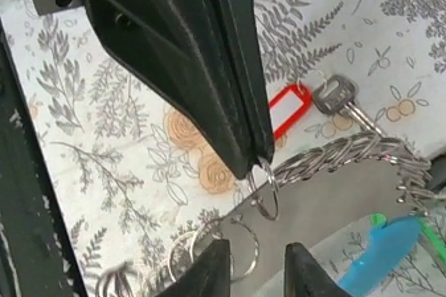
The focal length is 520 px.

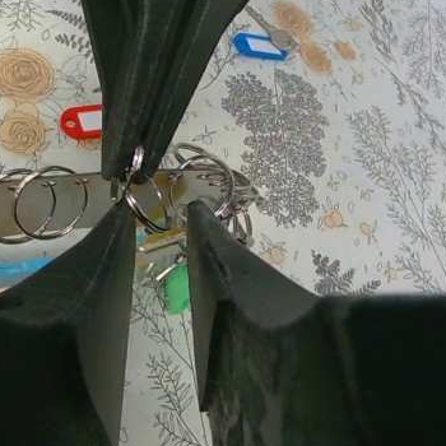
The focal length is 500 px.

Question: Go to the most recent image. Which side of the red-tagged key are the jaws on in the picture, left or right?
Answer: right

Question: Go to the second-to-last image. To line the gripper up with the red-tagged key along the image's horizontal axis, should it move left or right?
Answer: right

